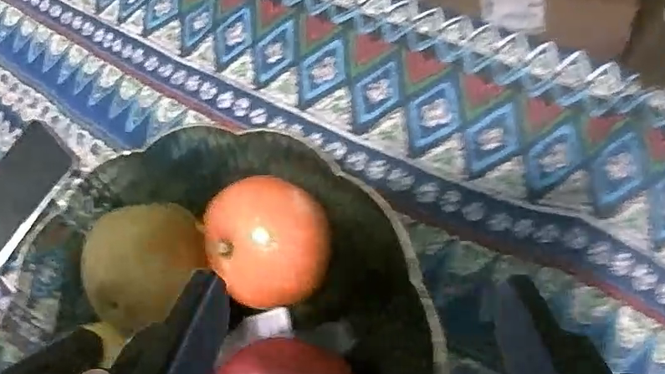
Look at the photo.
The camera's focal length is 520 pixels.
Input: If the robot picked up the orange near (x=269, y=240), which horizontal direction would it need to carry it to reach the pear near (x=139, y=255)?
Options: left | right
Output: left
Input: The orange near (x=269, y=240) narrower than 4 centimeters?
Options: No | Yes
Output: No
